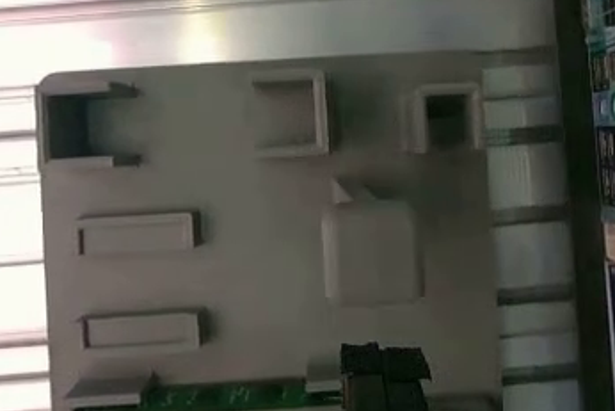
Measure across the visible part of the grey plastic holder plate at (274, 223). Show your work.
True size ≈ 21.6 cm
Edges: (46, 283), (493, 254)
Size in the image = √((493 - 46)² + (283 - 254)²) = 448 px
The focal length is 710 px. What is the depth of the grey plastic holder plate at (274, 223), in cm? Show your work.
Depth = focal length · true size / size in the image = 710 · 21.6 / 448 = 34.2 cm
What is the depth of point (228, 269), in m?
0.34
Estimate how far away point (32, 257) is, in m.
0.34
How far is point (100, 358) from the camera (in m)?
0.33
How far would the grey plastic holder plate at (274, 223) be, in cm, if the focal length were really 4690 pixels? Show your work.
Depth = focal length · true size / size in the image = 4690 · 21.6 / 448 = 226.1 cm
